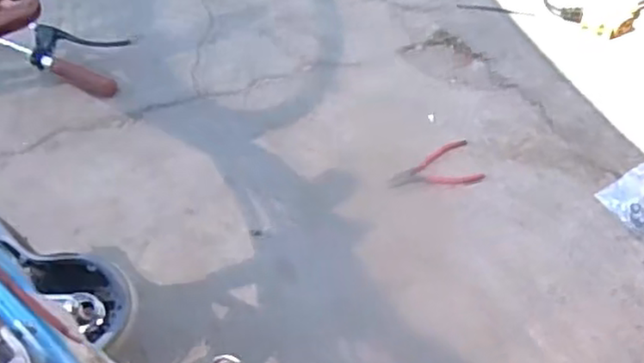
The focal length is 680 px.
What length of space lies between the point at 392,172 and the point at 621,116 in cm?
40.0

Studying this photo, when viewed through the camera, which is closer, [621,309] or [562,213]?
[621,309]

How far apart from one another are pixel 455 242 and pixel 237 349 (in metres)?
0.339

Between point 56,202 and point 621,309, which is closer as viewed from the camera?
point 621,309

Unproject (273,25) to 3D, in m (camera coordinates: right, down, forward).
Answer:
(-0.083, -0.286, 1.319)

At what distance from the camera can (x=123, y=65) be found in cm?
128.4

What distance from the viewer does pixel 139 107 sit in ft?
4.016

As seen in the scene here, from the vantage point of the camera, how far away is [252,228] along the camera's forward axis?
1.054m

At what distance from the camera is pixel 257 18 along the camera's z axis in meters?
1.336

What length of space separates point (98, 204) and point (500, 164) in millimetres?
596

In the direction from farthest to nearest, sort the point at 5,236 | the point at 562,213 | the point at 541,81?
the point at 541,81 > the point at 562,213 > the point at 5,236

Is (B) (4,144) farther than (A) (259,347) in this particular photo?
Yes

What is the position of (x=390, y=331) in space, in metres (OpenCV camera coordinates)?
(0.092, 0.200, 0.900)

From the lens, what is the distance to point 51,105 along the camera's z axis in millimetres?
1223

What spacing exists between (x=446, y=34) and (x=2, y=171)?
2.470 ft

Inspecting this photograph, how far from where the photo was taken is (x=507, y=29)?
4.078 ft

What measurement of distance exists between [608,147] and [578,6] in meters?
0.323

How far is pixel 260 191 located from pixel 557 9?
25.54 inches

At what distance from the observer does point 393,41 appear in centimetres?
125.6

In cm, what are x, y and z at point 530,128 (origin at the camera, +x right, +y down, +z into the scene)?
(34.6, -8.9, 109.8)

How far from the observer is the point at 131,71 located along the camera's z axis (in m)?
1.275

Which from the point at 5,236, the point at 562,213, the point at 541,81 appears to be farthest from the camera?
the point at 541,81

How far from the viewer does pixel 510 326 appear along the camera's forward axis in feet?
2.942
